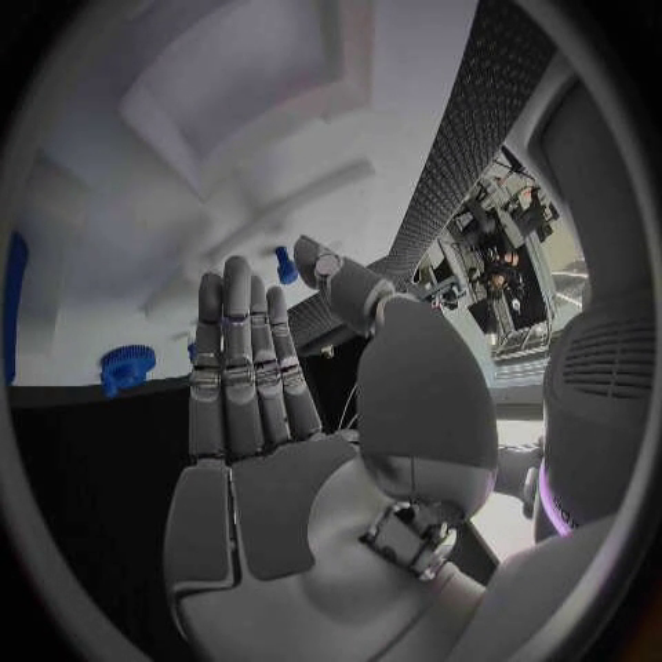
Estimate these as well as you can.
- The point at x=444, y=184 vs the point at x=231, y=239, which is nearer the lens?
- The point at x=231, y=239.
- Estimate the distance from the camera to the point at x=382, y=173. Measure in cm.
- ~10.2cm.
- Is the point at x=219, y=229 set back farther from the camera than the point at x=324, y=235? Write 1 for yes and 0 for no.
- 0
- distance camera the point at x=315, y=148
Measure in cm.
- ~7.1cm.
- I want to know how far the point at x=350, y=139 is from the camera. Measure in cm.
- ~7.3cm.
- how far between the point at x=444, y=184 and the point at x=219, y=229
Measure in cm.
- ~20.0cm.
